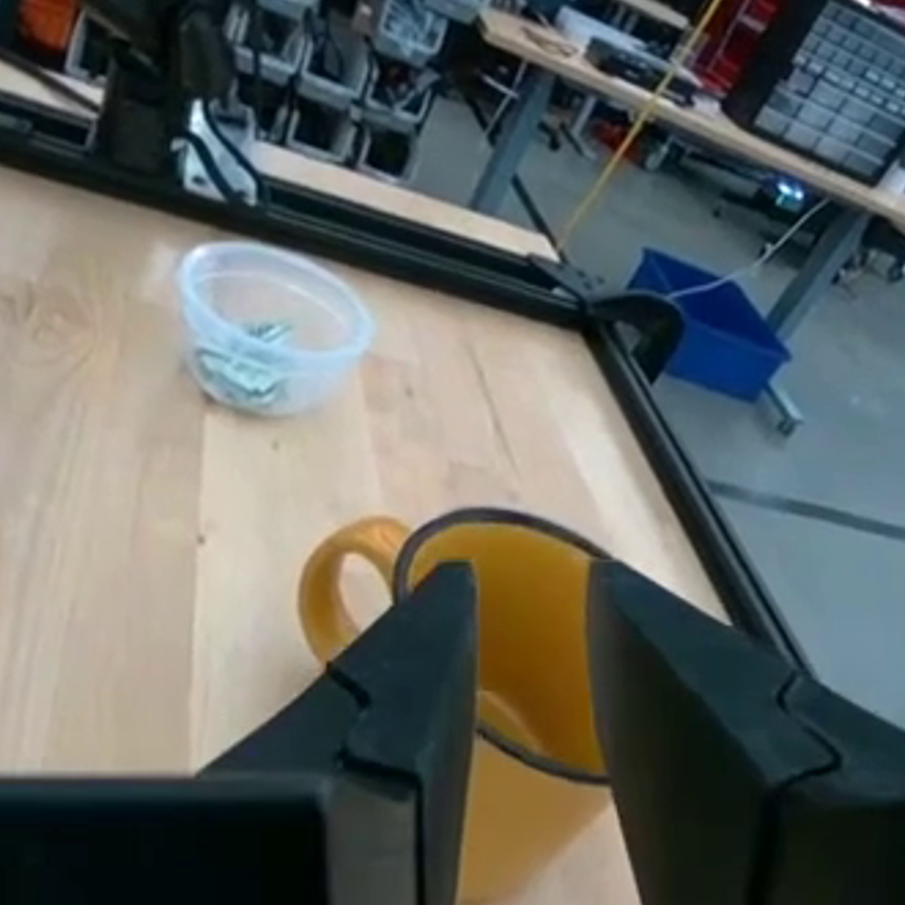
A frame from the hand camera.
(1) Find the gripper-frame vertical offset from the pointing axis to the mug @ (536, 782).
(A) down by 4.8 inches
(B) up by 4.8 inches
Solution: (A)
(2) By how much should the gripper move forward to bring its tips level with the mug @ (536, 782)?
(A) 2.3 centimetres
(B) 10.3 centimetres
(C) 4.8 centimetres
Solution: (B)
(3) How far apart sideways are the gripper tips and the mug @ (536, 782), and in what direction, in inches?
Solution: Right by 0.6 inches.
